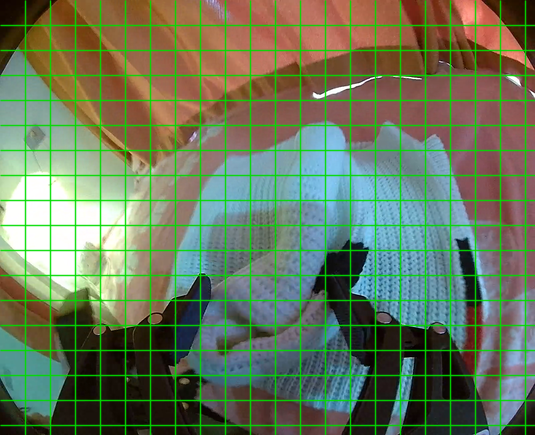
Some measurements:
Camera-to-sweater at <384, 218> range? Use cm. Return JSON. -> {"result_cm": 13.8}
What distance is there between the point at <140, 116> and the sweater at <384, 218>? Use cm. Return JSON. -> {"result_cm": 69.3}
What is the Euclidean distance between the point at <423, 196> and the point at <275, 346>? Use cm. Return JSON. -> {"result_cm": 15.1}
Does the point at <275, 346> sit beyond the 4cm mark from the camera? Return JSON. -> {"result": true}
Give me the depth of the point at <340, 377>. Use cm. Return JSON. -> {"result_cm": 9.6}
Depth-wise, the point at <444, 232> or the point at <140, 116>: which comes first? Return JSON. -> {"result": "point at <444, 232>"}
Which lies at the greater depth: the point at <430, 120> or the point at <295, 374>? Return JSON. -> {"result": "point at <430, 120>"}
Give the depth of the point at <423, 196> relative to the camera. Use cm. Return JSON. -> {"result_cm": 12.8}
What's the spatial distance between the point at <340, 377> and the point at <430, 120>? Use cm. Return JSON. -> {"result_cm": 31.4}
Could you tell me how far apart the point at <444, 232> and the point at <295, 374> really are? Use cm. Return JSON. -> {"result_cm": 14.2}
